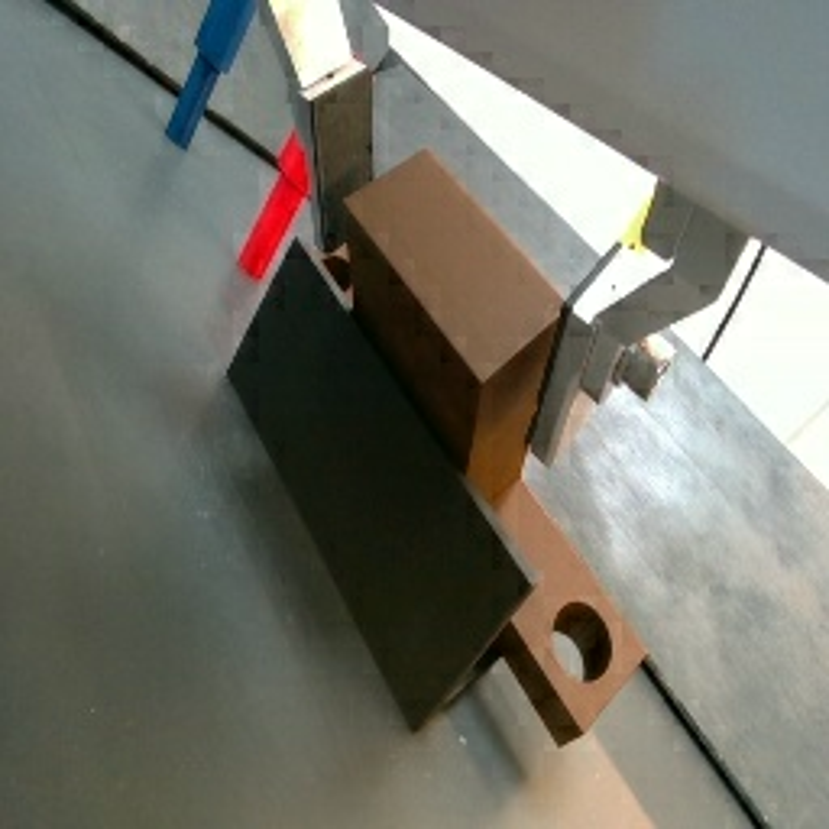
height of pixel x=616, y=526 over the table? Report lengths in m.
0.034 m

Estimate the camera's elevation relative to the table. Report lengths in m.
0.091 m

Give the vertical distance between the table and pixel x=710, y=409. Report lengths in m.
0.124 m

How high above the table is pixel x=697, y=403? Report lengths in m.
0.121 m

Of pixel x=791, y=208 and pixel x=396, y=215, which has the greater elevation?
pixel x=791, y=208

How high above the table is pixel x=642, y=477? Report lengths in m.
0.062 m

